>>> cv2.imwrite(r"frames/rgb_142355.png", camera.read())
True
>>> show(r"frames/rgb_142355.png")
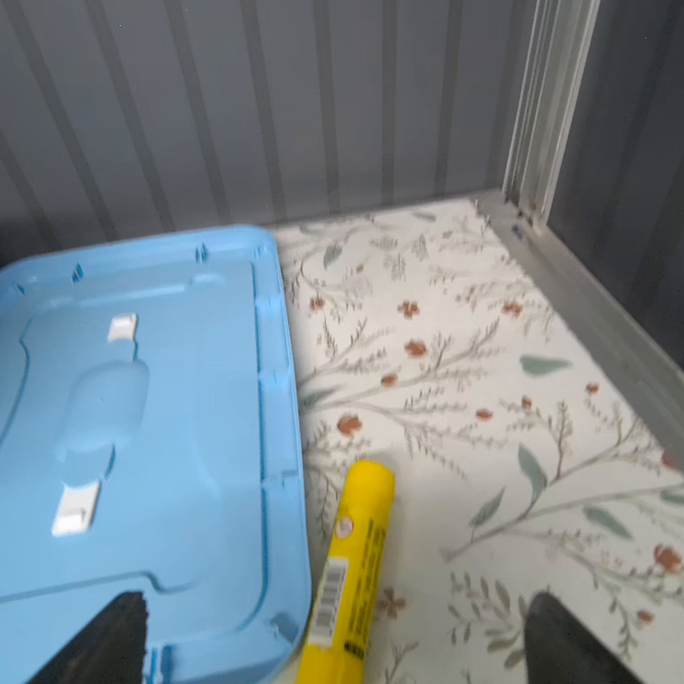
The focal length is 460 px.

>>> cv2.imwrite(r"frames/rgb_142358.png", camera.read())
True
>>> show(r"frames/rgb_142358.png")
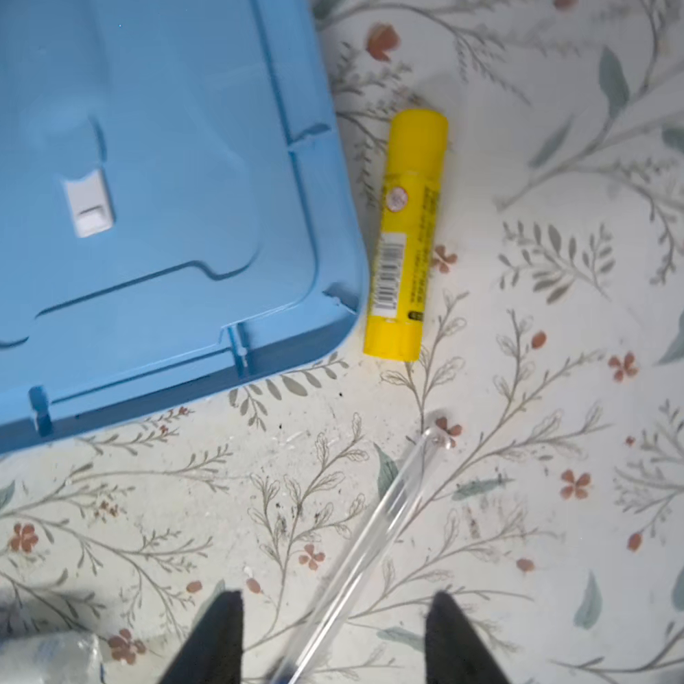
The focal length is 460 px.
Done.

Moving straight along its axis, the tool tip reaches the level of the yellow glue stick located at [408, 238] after 12.8 cm.
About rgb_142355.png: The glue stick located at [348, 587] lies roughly 10.3 cm from the fingertips.
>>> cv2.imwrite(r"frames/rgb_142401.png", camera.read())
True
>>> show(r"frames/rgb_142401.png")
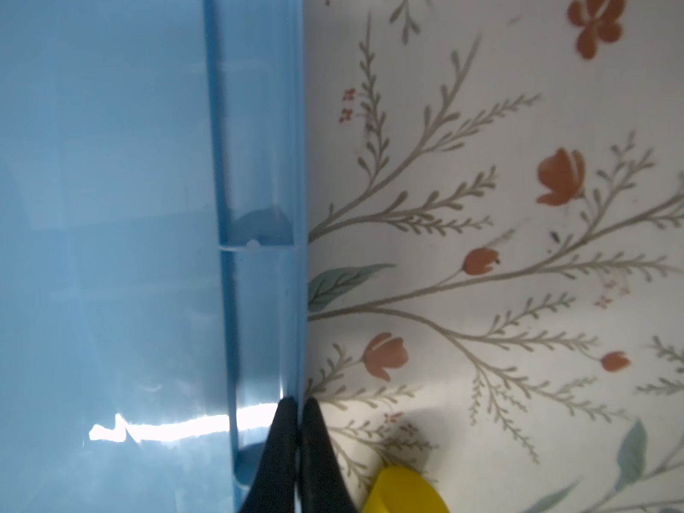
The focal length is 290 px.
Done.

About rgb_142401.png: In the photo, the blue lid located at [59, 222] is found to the left of the gripper.
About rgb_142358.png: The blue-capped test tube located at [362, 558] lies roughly 13.8 cm from the fingertips.
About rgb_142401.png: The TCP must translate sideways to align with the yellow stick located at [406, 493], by 3.6 cm to the right.
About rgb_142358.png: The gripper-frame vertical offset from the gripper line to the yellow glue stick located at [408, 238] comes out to 4.2 cm up.
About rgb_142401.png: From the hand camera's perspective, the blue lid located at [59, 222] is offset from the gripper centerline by 5.6 cm up.
